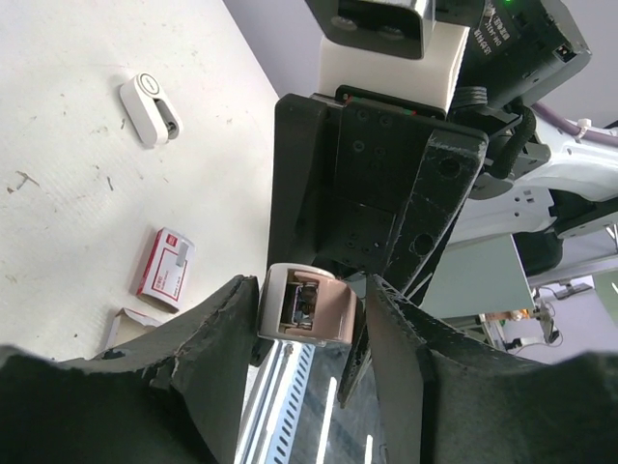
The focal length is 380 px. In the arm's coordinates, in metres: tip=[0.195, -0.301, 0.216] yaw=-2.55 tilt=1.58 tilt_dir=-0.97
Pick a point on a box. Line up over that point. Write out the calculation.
Box: pixel (166, 275)
Where the gripper would land: (309, 281)
Gap right in the picture ≈ 0.052 m (measured in the arm's xy plane; from this camera angle, the point appears left of the landing spot)
Gap up in the picture ≈ 0.100 m
Picture right, in the arm's axes = (cos(yaw), sin(yaw)) = (cos(-2.55), sin(-2.55)) = (-0.830, -0.558)
Picture up, in the arm's axes = (-sin(yaw), cos(yaw)) = (0.558, -0.830)
Move = gap right * picture right + gap up * picture up = 0.052 * (-0.830, -0.558) + 0.100 * (0.558, -0.830) = (0.013, -0.112) m
Goal = tip + move = (0.195, -0.301) + (0.013, -0.112) = (0.208, -0.413) m
Length of the move = sqrt(0.013^2 + (-0.112)^2) = 0.113 m
Lined up to begin with (within 0.02 m)? 0.113 >= 0.02, so no
